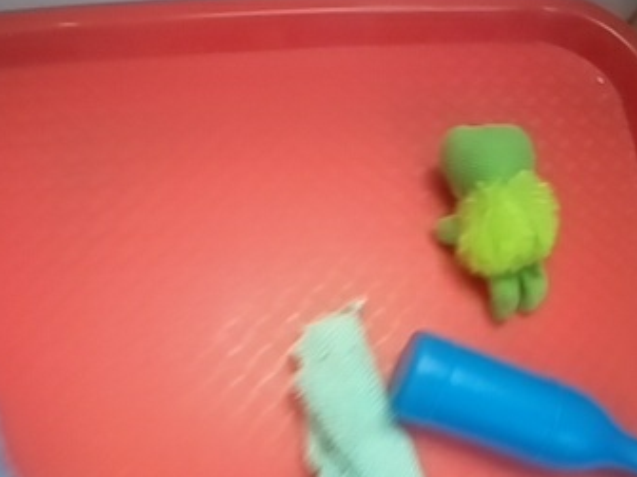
Question: What depth does the camera see the spot at (381,457) at, in centimeters?
Answer: Looks like 21.4cm.

Question: Who's farther from the camera here, the spot at (191,82) or the spot at (501,398)?
Answer: The spot at (191,82) is farther.

Question: Can you tell how far the spot at (328,168) is from the camera, in centimeters?
Answer: It's about 27.2cm away.

Question: The spot at (609,356) is how far from the camera, in centimeters?
Answer: Depth: 25.0cm.

Question: distance the spot at (328,168) and the spot at (609,356)
Report lengths in centimeters.
Answer: The distance is about 13.9cm.

Question: Would you say the spot at (571,8) lies more than 60cm from where the camera is? True or false?
Answer: false

Question: Distance of the spot at (77,61) from the lens, in centimeters?
Answer: Somewhere near 28.3cm.

